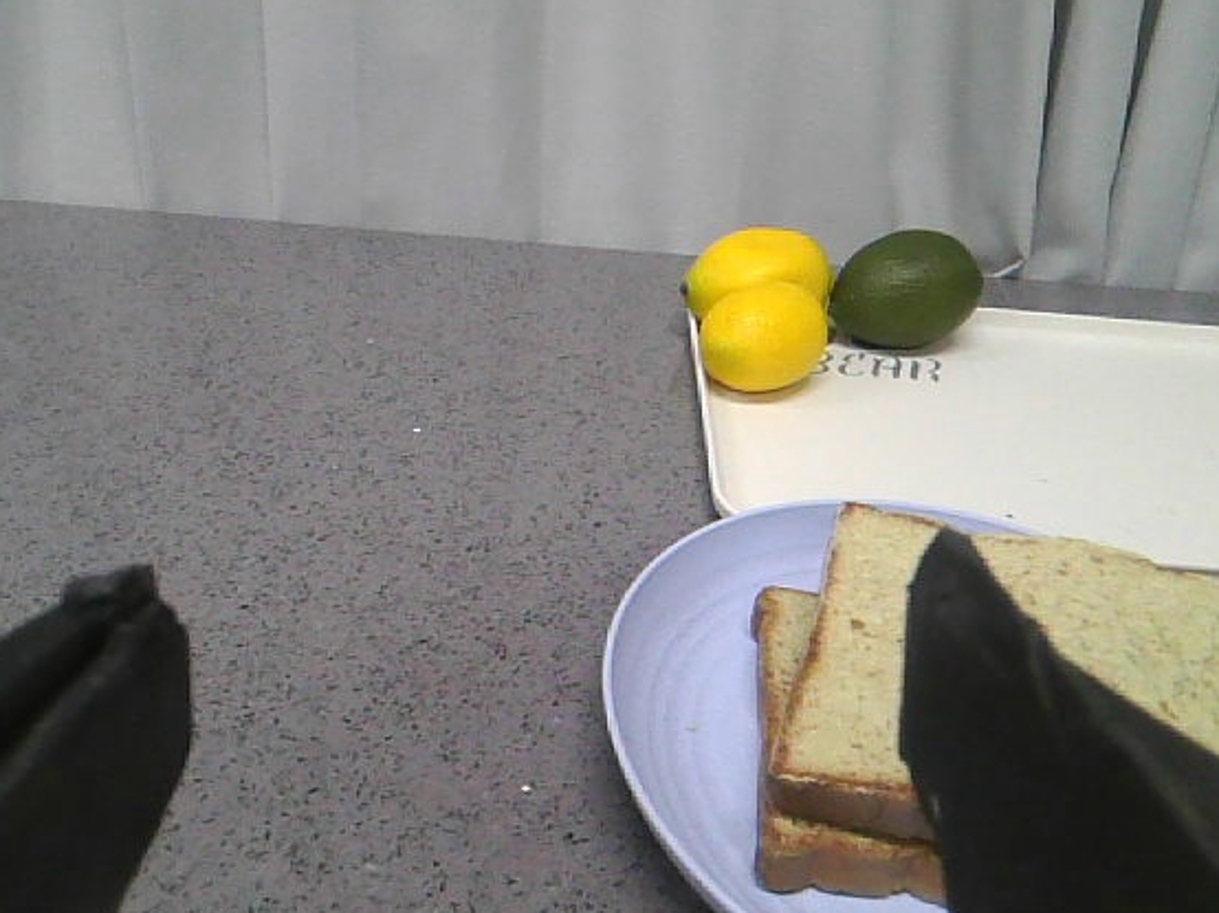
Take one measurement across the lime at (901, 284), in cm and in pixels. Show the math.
True size ≈ 6.4 cm
Edge pixels: (879, 240), (929, 341)
Apparent size = √((929 - 879)² + (341 - 240)²) = 113 px
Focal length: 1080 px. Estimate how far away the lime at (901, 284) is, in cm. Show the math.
Distance from the camera = focal length · true size / apparent size = 1080 · 6.4 / 113 = 61.2 cm
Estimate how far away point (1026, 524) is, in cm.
48.0
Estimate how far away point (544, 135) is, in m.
0.727
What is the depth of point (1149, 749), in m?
0.073
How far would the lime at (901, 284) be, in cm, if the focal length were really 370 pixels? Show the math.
Distance from the camera = focal length · true size / apparent size = 370 · 6.4 / 113 = 21.0 cm
